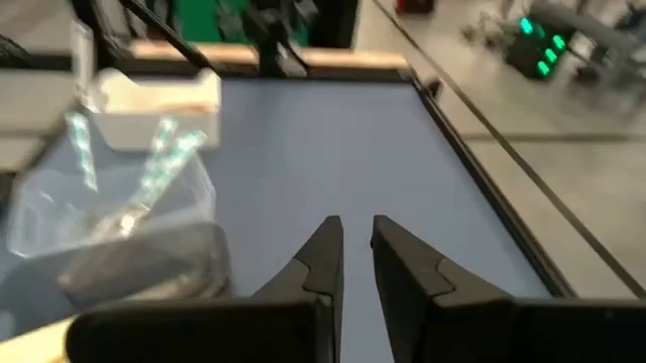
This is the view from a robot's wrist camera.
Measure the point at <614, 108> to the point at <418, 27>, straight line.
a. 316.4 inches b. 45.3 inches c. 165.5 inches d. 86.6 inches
d
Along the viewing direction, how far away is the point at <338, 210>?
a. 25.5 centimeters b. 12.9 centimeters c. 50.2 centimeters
c
